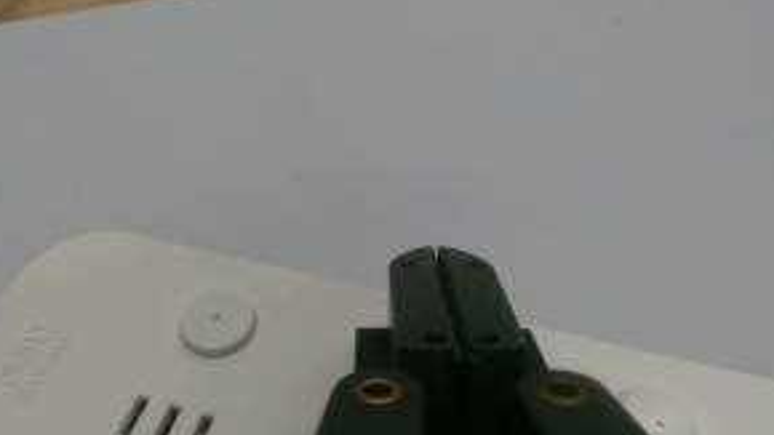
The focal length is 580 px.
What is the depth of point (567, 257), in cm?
16.8
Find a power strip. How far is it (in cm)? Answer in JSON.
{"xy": [78, 398], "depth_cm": 10.4}
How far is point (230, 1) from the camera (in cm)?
25.2
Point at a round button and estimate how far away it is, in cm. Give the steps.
Position in the image: (217, 321)
Edges: (180, 324), (254, 324)
Size in the image = 254 − 180 = 74 px
True size ≈ 1.4 cm
Distance = focal length × true size / size in the image = 580 × 1.4 / 74 = 11.0 cm
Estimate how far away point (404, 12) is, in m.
0.250
